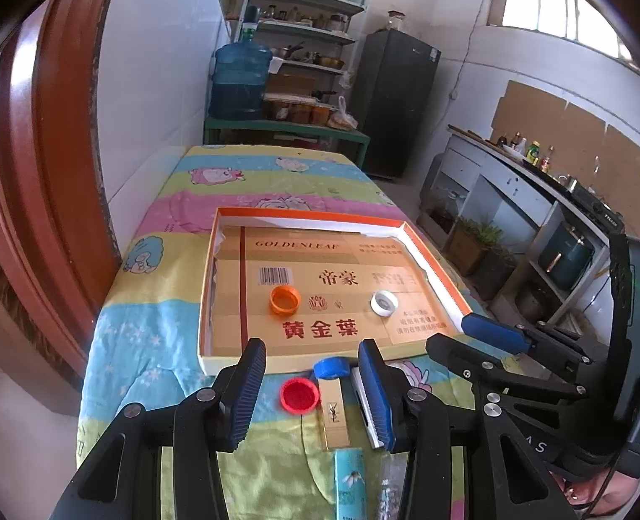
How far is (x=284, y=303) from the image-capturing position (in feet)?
0.848

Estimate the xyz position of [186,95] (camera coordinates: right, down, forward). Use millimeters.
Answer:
(-355, -453, 528)

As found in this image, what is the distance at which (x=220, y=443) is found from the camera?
0.058 meters

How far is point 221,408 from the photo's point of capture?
69mm

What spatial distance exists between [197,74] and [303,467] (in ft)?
3.162

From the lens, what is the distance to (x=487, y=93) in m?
1.485

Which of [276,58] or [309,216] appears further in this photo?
[276,58]

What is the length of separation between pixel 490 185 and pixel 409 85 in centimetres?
127.1

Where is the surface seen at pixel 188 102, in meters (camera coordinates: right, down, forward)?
(-0.372, -0.465, 0.577)

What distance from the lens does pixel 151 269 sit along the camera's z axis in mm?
260

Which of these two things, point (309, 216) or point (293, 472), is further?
point (309, 216)

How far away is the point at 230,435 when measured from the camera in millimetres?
60

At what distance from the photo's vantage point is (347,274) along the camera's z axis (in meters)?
0.317

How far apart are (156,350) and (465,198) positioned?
1654 millimetres

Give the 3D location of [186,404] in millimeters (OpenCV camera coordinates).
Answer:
(-43, 45, 65)

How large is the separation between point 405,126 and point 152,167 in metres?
2.352

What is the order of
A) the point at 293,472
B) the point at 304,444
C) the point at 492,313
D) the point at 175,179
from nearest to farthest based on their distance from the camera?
1. the point at 293,472
2. the point at 304,444
3. the point at 175,179
4. the point at 492,313

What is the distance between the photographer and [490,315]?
1171 mm

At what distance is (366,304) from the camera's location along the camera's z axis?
11.36 inches

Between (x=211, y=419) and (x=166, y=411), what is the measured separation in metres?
0.018

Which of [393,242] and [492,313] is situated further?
[492,313]

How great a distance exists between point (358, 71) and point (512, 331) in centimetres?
252.0

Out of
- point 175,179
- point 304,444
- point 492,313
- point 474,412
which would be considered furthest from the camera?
point 492,313
